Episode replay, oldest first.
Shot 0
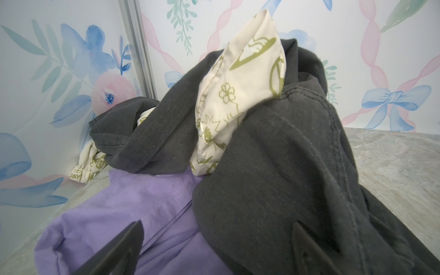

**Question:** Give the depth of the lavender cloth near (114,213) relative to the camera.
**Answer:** 17.2cm

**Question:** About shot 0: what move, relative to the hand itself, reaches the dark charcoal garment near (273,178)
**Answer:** right 4.1cm, up 1.8cm, forward 2.2cm

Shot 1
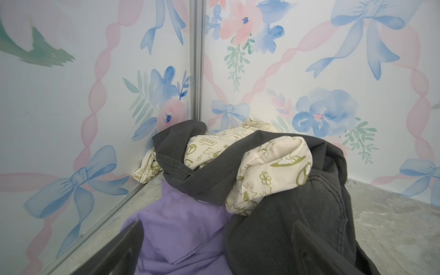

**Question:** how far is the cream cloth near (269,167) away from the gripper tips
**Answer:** 10.5cm

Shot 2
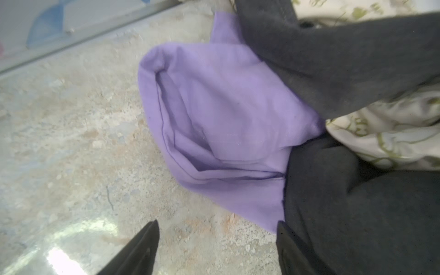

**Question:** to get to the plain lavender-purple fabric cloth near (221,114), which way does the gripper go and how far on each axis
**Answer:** right 0.6cm, up 4.6cm, forward 7.0cm

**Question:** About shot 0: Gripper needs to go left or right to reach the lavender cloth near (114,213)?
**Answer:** left

